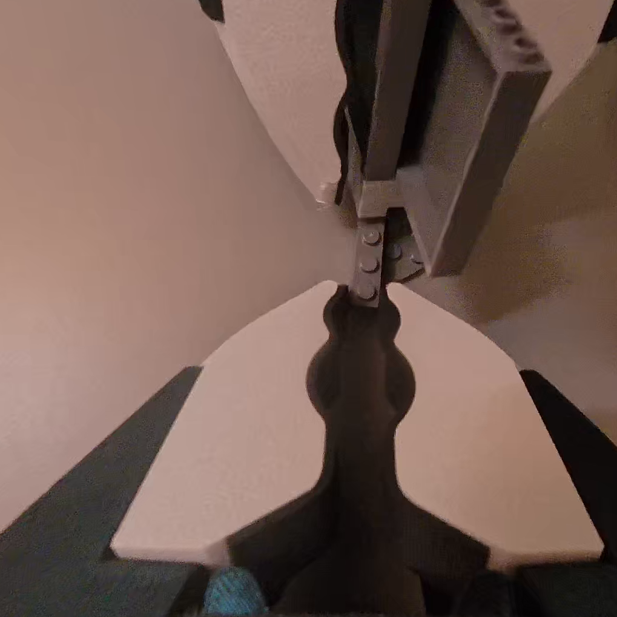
**Question:** i need the depth for the spot at <346, 478>
(Unit: centimetres) No need to be exact.
**Answer:** 13 centimeters

**Question:** Compare the depth of the spot at <170, 369> and the spot at <605, 538>; which is closer to the camera?
**Answer:** the spot at <605, 538>

**Question:** Give me the depth of the spot at <4, 105>. (Unit: centimetres) No need to be exact.
**Answer:** 16 centimeters

**Question:** Tell me how far into the scene the spot at <250, 177> sits, measured from the camera. (Unit: centimetres) No need to be exact.
**Answer:** 16 centimeters

**Question:** What's the as-the-crow-flies distance from the spot at <4, 105> to the spot at <250, 177>, in centimetres? No need to be exact.
**Answer:** 7 centimeters

